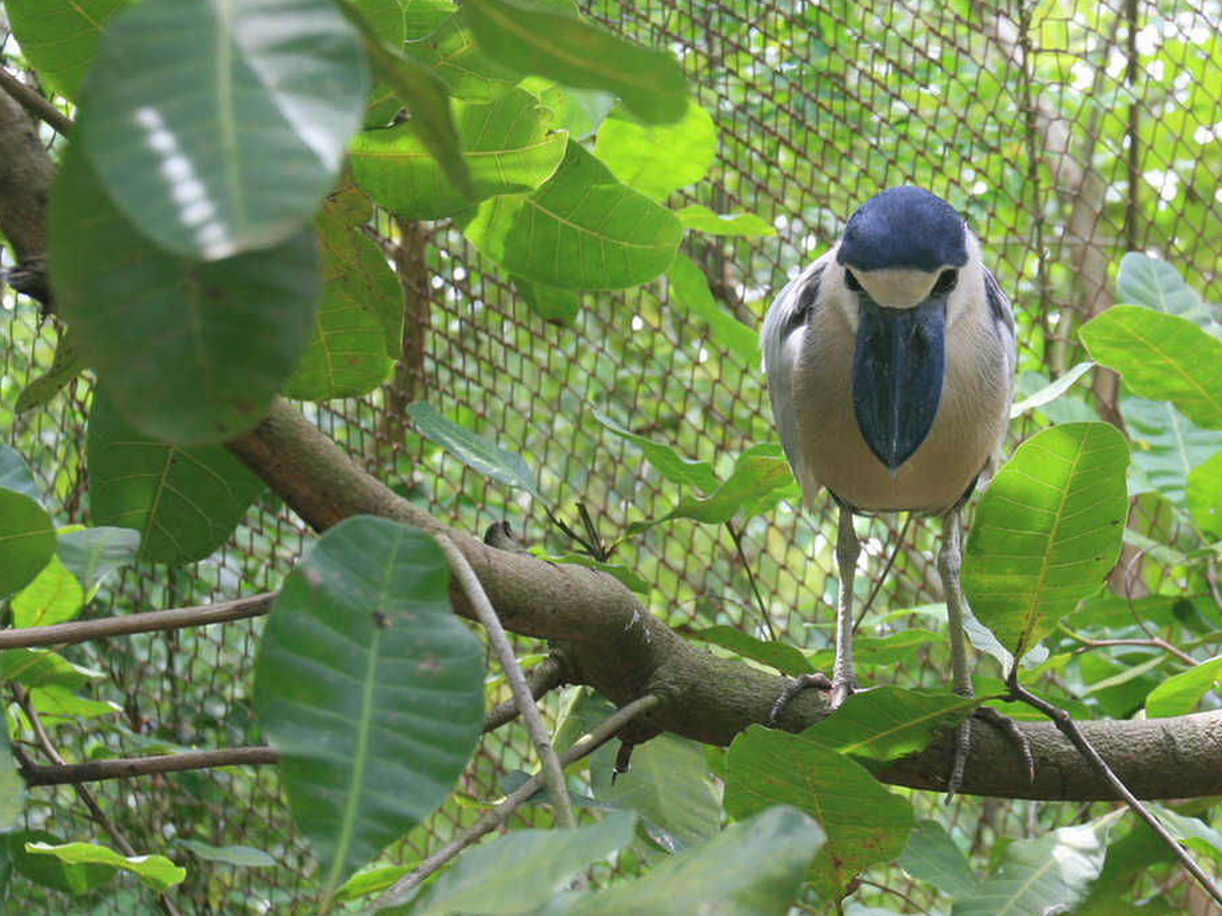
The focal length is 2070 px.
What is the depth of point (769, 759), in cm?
96.8
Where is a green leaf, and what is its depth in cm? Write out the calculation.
Location: (367, 691)
Endpoints: (325, 908), (377, 520)
Size in pixels = √((377 − 325)² + (908 − 520)²) = 391 px
Physical size ≈ 15.1 cm
Depth = focal length × physical size / size in pixels = 2070 × 15.1 / 391 = 79.9 cm
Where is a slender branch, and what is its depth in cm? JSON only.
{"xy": [1193, 861], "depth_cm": 106.0}
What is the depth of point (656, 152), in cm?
135.3
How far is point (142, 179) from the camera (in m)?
0.655
